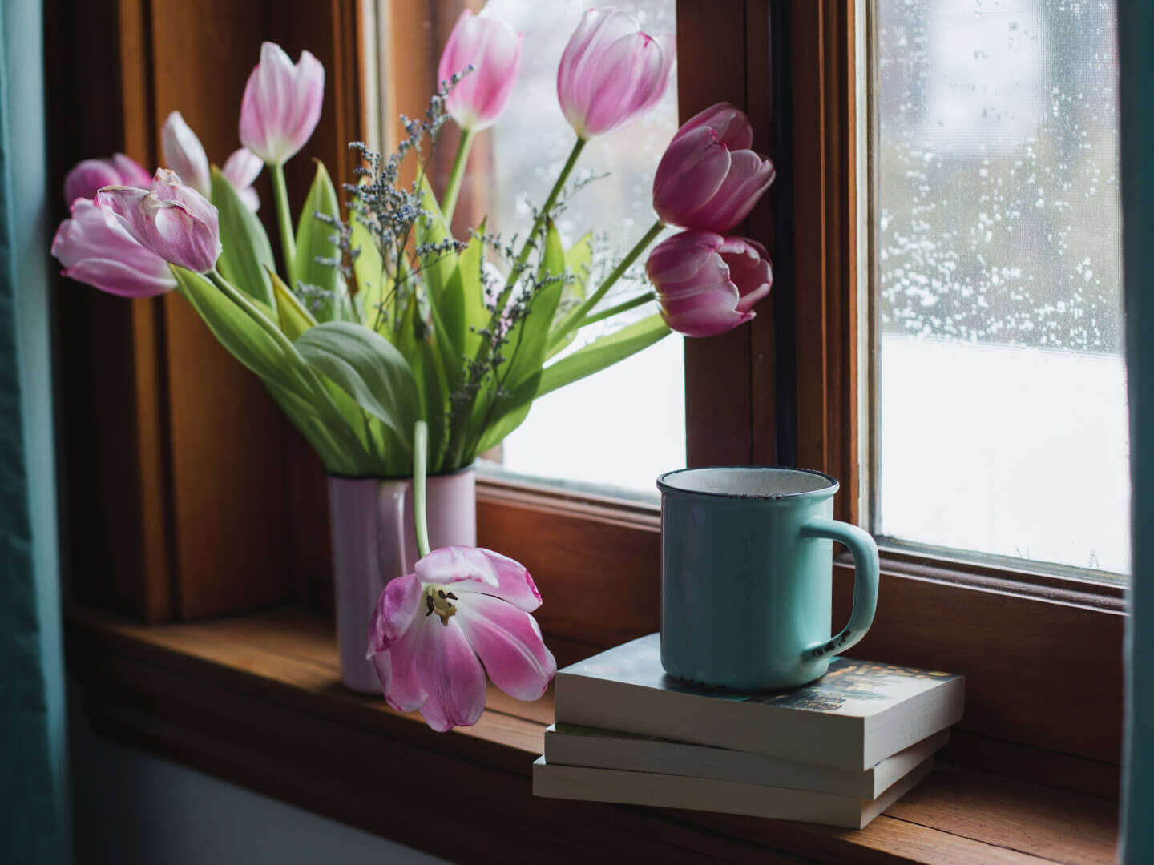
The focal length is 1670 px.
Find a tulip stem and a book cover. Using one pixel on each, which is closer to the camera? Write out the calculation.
Tulip stem: at (505, 299), depth ≈ 81.8 cm
Book cover: at (764, 720), depth ≈ 69.8 cm
Compare the depths: 69.8 < 81.8
Closer: book cover
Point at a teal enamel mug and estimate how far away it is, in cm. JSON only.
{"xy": [756, 577], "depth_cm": 70.5}
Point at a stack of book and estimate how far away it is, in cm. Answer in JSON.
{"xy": [744, 737], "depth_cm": 70.3}
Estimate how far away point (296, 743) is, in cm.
92.9
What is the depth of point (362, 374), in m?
0.805
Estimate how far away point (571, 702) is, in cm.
74.1
